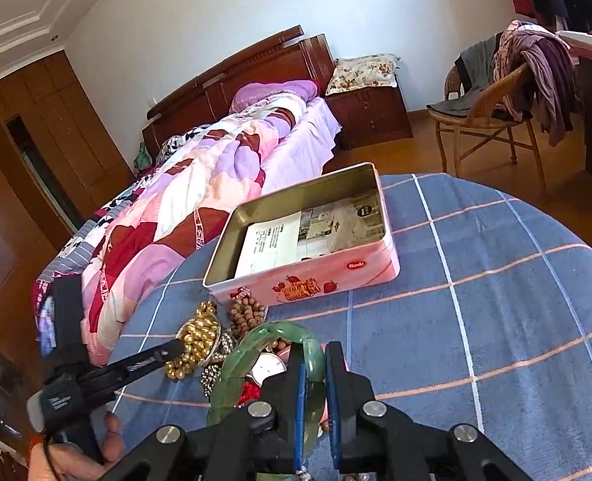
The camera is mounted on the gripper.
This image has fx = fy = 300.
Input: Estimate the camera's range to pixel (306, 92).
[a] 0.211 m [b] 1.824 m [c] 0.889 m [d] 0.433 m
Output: b
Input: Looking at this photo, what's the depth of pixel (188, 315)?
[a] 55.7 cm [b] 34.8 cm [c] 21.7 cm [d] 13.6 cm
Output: b
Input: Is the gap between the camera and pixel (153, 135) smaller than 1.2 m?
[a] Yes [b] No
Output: b
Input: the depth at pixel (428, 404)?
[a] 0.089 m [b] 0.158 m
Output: b
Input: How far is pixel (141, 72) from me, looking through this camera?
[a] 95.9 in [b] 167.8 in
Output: a
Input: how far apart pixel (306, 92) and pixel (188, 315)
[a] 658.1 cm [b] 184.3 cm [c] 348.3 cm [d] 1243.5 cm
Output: b
